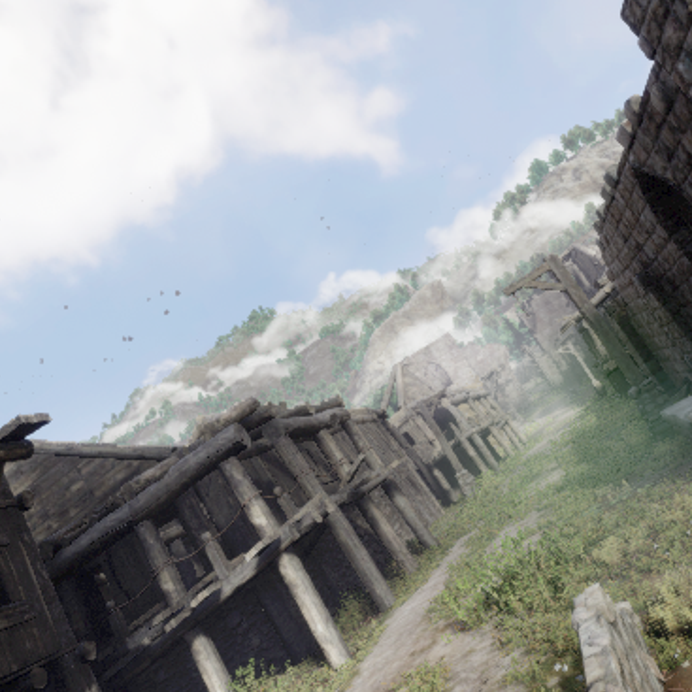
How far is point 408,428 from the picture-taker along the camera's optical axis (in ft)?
115

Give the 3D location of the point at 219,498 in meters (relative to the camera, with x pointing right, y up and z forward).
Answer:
(-2.94, -3.59, 14.93)

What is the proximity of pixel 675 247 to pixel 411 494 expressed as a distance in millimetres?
16289

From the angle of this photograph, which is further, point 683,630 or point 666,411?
point 666,411

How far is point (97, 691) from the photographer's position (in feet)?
35.4

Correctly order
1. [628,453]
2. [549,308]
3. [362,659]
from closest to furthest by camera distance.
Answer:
[362,659] → [628,453] → [549,308]

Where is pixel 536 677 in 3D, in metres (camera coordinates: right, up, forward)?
(1.83, -3.12, 5.86)

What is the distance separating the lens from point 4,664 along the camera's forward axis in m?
9.77

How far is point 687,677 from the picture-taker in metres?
4.83

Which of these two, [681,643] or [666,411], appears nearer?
[681,643]

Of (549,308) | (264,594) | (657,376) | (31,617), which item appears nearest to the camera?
(31,617)

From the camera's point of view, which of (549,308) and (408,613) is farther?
(549,308)

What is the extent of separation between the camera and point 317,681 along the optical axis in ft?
36.8

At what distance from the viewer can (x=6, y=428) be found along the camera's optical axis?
334 inches

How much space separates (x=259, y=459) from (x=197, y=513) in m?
2.73

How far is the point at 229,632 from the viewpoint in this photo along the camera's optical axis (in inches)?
569

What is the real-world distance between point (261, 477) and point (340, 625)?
4.59 meters

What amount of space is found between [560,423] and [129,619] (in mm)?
34095

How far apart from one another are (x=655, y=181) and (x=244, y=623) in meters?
13.0

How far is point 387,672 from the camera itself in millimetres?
8615

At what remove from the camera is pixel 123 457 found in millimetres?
16076

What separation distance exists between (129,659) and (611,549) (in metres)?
9.32

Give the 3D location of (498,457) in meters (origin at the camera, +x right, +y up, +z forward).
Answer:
(11.36, -8.02, 44.27)
